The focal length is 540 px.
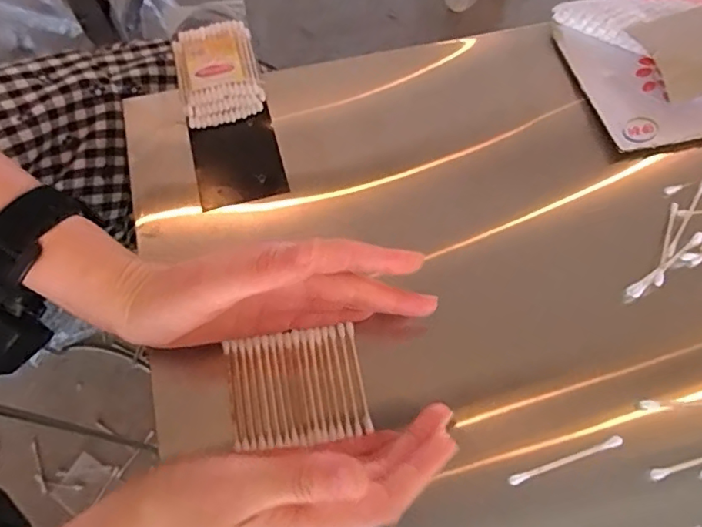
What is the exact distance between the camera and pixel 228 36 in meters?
0.419

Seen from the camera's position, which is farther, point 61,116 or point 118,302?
point 61,116

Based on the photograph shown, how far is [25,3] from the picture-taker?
0.847 metres

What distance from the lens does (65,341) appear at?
2.699 feet

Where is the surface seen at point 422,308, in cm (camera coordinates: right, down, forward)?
(4.1, 2.6, 30.7)

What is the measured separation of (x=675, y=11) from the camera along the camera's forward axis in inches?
16.69

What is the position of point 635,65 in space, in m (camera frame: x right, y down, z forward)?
(0.229, -0.160, 0.424)

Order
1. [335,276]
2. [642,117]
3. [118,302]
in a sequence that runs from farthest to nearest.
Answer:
[642,117]
[335,276]
[118,302]

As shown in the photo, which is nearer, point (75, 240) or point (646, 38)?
point (75, 240)

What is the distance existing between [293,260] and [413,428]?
11.1 centimetres

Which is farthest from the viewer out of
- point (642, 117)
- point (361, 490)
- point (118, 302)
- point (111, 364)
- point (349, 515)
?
point (111, 364)

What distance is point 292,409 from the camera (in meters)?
0.311

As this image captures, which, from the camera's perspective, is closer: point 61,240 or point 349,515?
point 349,515

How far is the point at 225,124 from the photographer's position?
40.1 cm

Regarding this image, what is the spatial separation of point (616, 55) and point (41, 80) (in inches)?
17.64

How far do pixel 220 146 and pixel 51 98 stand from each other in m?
0.131

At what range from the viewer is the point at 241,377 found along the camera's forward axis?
0.322 meters

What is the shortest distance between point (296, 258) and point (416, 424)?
0.111 meters

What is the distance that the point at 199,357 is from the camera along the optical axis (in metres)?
0.352

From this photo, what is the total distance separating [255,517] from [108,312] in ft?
0.405

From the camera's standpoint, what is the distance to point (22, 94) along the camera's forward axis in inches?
15.96

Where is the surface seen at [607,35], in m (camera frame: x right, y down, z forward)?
(0.206, -0.183, 0.424)

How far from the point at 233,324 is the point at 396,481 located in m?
0.124
